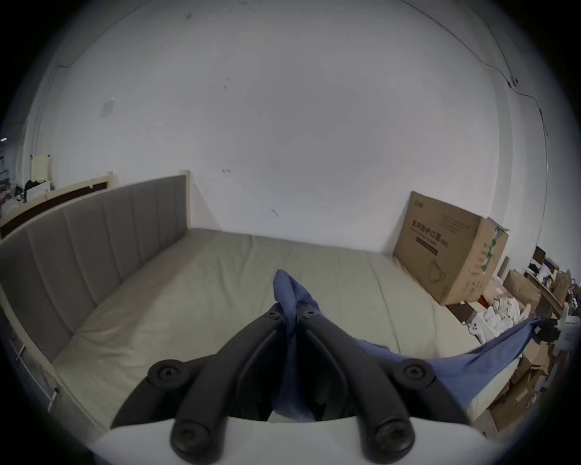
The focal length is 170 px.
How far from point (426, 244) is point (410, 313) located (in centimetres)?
50.4

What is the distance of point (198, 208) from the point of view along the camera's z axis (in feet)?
3.46

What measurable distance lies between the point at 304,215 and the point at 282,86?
843mm

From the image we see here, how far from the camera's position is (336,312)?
0.58 m

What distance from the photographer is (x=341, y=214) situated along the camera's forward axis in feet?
3.59

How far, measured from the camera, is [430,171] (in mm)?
967

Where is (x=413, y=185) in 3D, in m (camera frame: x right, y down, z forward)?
(0.889, -0.348, 1.014)

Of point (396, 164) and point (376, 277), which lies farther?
point (396, 164)

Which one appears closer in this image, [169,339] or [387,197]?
[169,339]

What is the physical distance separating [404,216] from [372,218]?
0.918ft

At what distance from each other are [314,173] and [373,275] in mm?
687

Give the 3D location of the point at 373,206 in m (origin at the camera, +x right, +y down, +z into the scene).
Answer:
(0.559, -0.178, 1.077)

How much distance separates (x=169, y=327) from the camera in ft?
1.25

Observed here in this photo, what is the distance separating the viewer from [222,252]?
2.791ft

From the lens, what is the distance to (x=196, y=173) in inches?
38.21

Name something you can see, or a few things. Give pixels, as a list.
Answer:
- blue shirt (465, 362)

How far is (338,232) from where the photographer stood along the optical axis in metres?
1.14
